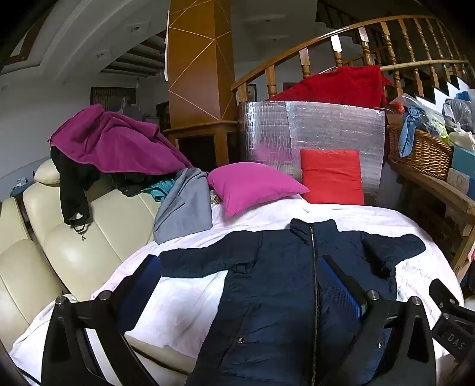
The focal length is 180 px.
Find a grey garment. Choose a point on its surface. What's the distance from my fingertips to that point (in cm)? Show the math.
Where the fingertips would meet: pixel (237, 250), depth ~ 13.1 cm
Grey garment: pixel (183, 213), depth ~ 77.0 cm
Ahead = object depth - fingertip depth = 77.0 - 13.1 = 63.9 cm
Right of the fingertips ~ -23.4 cm
Down from the fingertips ~ 1.0 cm
Straight-line distance = sqrt(ahead**2 + right**2 + down**2) = sqrt(63.9**2 + (-23.4)**2 + 1.0**2) = 68.1 cm
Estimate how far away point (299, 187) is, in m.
0.799
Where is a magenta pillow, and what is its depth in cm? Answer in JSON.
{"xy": [243, 185], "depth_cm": 74.9}
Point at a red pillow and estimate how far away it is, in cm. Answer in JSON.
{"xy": [330, 173], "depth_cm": 98.6}
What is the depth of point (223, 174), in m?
0.829
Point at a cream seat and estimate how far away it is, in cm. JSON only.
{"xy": [119, 229], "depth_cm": 57.7}
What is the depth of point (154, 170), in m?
0.710
